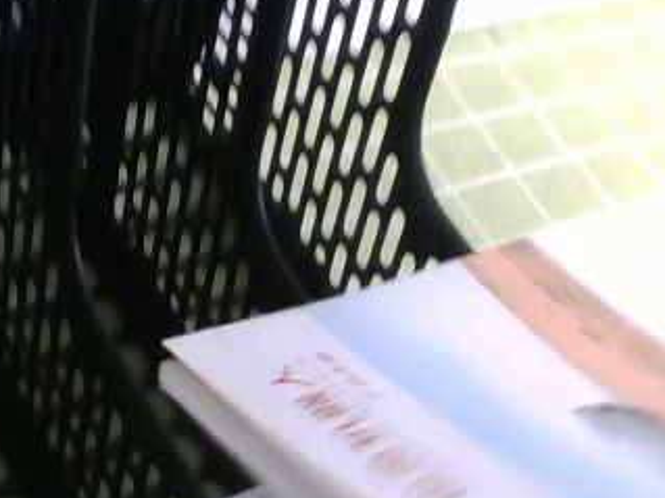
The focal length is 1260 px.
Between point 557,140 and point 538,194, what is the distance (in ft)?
0.172

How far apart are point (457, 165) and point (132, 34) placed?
0.253 metres

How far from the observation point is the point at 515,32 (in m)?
0.835

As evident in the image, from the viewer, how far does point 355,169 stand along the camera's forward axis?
54.8 centimetres

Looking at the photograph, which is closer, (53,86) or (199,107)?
(53,86)

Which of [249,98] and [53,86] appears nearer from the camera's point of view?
[53,86]

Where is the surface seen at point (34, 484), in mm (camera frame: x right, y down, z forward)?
(-123, 97, 512)

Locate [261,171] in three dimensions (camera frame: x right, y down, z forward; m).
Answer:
(-0.031, -0.034, 0.562)

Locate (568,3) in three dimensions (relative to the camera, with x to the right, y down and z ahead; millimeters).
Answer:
(149, -157, 844)

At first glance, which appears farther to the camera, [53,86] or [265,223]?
[265,223]

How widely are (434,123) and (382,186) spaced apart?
0.203 m

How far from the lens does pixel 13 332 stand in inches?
19.94

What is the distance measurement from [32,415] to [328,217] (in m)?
0.162

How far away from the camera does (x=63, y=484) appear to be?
499 millimetres

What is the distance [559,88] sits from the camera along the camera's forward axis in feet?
2.677

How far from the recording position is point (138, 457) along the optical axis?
465 mm

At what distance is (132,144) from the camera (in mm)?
572

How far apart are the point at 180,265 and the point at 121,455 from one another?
135mm

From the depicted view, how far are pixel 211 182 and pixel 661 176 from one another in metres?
0.346

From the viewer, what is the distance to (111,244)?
59.6 centimetres

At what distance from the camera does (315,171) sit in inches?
22.09
